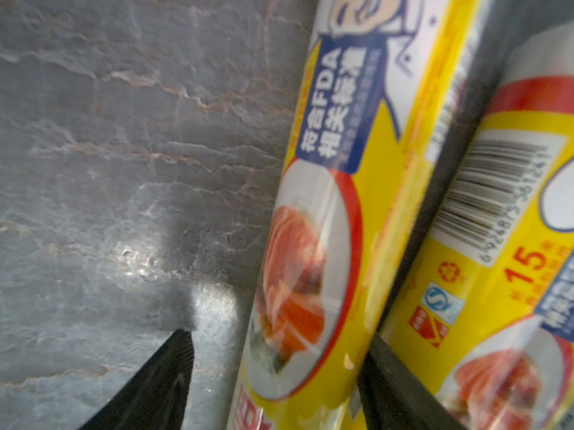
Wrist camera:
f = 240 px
- Out of point x=309, y=325 and point x=468, y=330, which is closer in?
= point x=309, y=325
- At what distance from the camera does point x=503, y=144 appear in metres? Just the number.
= 0.087
- Between point x=468, y=330 and point x=503, y=144, how far is it in metres? Just the number.
= 0.060
- Camera distance of point x=542, y=249 in metres? Just the number.
= 0.080
- Need depth of point x=246, y=272 from the camera. Use metres. Just the number.
= 0.098
- Estimate the distance from the camera to point x=29, y=263. Use metres. Just the number.
= 0.077
- What distance separates point x=246, y=272 from point x=95, y=297 in metres? Just the number.
= 0.057
